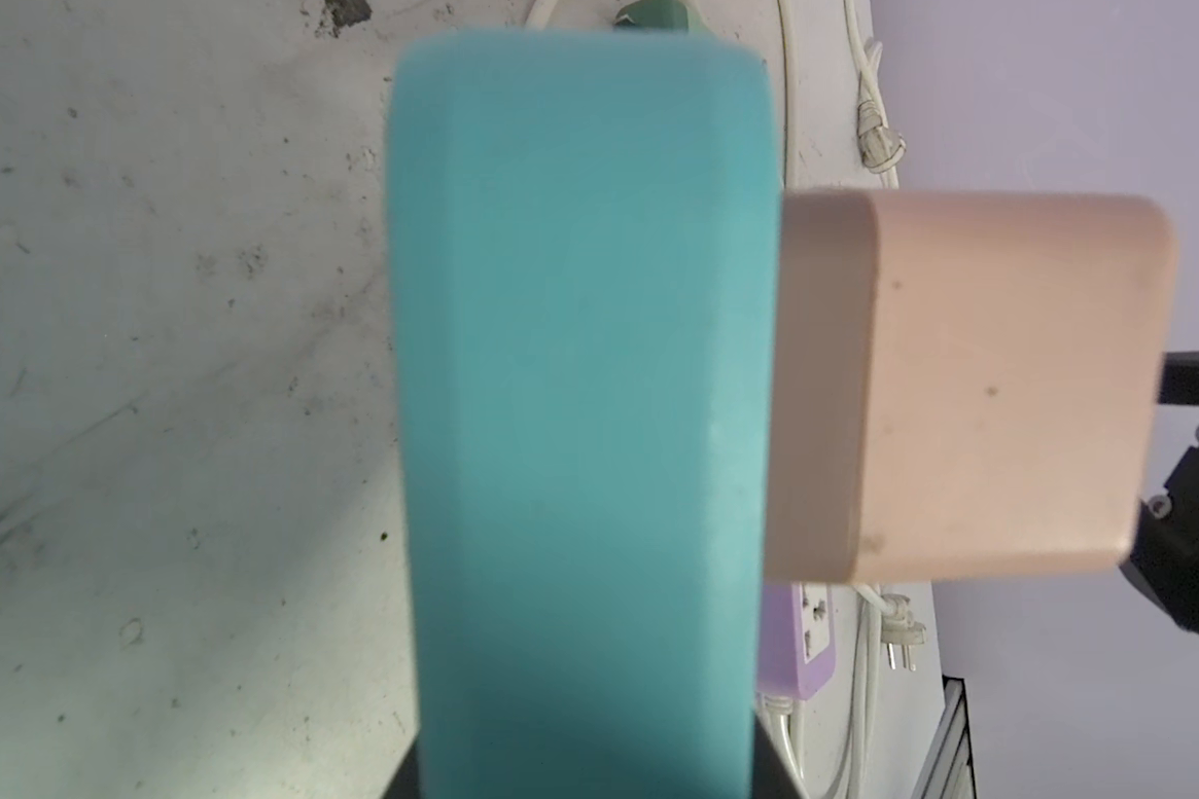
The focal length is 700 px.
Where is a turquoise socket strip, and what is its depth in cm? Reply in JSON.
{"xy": [580, 155], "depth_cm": 5.3}
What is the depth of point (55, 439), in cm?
12.3
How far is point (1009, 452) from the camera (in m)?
0.07
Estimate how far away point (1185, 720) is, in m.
0.60
